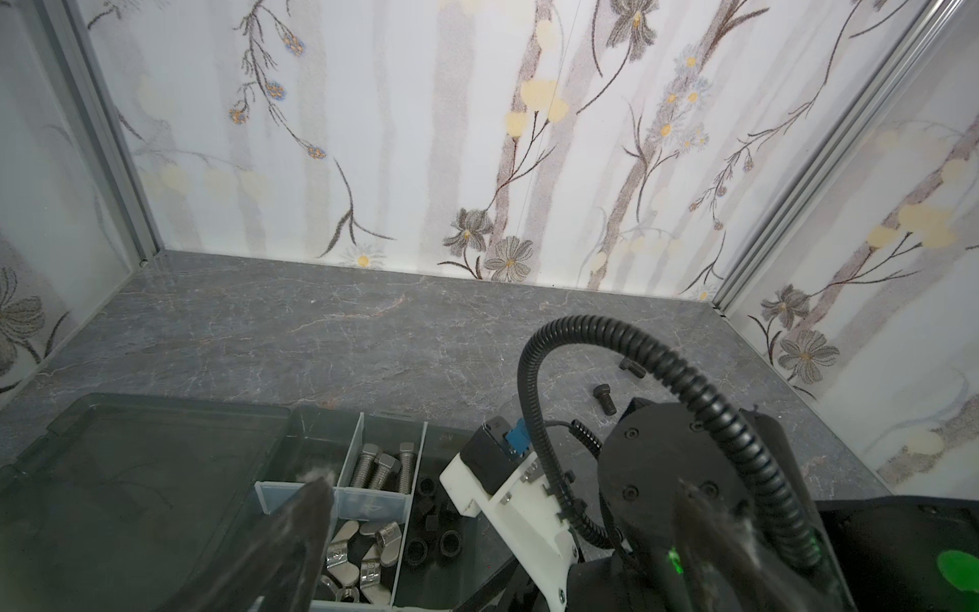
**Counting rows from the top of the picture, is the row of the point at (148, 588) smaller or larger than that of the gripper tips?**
larger

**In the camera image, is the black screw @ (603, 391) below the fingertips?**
no

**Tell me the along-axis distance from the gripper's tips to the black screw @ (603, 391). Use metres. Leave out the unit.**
0.337

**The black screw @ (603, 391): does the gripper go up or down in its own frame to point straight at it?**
down

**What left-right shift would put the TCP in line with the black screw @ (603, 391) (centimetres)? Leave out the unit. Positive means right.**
15.8

